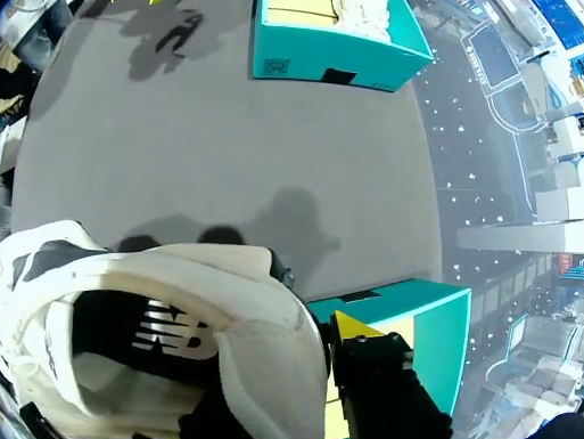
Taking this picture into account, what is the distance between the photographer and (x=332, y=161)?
40.3cm

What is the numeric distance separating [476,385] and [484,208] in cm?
57.6

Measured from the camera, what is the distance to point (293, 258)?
14.95 inches

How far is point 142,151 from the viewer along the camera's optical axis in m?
0.341

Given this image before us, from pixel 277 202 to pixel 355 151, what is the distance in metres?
0.171

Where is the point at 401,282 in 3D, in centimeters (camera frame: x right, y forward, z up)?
(20.4, 40.9, -11.7)

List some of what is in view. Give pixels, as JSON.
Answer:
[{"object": "white shoe", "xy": [151, 341]}]

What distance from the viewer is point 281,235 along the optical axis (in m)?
0.379

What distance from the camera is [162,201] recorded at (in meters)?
0.345

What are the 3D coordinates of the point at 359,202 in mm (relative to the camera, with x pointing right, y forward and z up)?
(116, 408, 30)

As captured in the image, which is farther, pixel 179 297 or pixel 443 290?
pixel 443 290

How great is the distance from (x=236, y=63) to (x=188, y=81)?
3.75 inches

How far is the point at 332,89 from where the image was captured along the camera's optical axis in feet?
1.357

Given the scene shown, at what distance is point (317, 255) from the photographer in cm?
38.7

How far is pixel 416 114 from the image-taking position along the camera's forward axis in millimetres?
452

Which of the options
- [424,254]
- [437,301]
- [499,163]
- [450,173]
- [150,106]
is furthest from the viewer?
[499,163]

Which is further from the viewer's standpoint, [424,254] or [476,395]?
[476,395]

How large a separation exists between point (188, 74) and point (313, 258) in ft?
1.328
